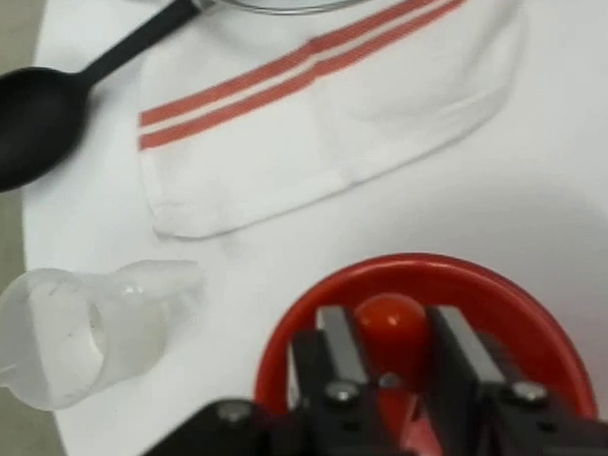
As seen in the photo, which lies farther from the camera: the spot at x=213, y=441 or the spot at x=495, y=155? The spot at x=495, y=155
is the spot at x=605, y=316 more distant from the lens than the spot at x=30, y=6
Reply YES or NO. NO
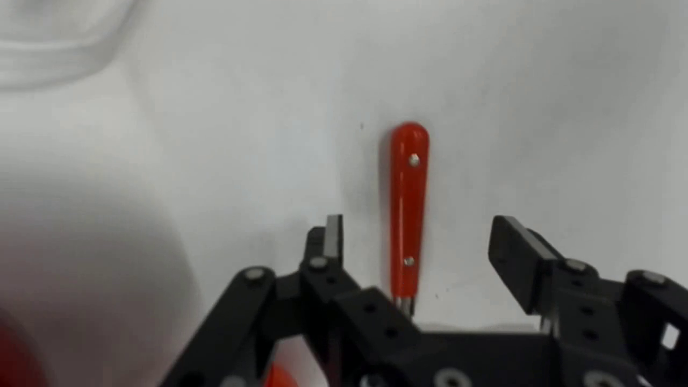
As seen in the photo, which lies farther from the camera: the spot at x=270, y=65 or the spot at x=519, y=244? The spot at x=270, y=65
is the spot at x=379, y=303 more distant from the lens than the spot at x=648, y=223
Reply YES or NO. NO
